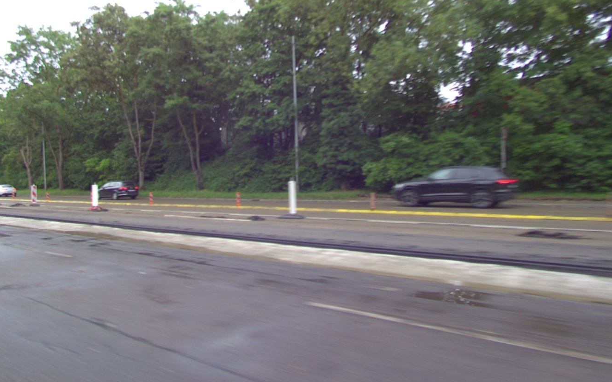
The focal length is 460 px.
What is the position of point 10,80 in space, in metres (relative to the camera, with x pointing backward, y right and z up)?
(-41.97, -28.95, 10.58)

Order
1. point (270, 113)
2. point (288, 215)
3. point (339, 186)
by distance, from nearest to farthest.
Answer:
1. point (288, 215)
2. point (339, 186)
3. point (270, 113)

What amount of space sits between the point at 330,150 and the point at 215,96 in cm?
1190

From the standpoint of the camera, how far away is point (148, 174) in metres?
42.3

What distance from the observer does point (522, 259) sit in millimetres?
8026

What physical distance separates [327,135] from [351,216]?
33.3ft

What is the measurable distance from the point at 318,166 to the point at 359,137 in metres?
4.63

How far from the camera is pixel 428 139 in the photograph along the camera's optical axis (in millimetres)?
27158

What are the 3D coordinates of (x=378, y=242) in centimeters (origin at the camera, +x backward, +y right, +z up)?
(-1039, 155, -108)

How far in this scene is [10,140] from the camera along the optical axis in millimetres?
59664

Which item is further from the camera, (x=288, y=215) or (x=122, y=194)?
(x=122, y=194)

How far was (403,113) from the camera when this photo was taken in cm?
2826

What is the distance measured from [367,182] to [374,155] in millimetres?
2010

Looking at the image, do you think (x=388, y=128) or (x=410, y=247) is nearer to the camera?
(x=410, y=247)

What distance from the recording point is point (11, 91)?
144 feet

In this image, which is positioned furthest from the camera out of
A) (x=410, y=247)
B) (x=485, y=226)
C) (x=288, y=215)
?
(x=288, y=215)

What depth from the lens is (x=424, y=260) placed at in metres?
8.63

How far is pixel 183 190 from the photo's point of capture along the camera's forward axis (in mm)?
36143

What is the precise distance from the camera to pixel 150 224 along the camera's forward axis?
15363mm

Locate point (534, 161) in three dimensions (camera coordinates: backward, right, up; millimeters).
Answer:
(-22434, 10319, 1341)

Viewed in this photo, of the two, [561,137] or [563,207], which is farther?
[561,137]

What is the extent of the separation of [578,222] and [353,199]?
43.0 ft

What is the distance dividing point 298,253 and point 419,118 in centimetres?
2055
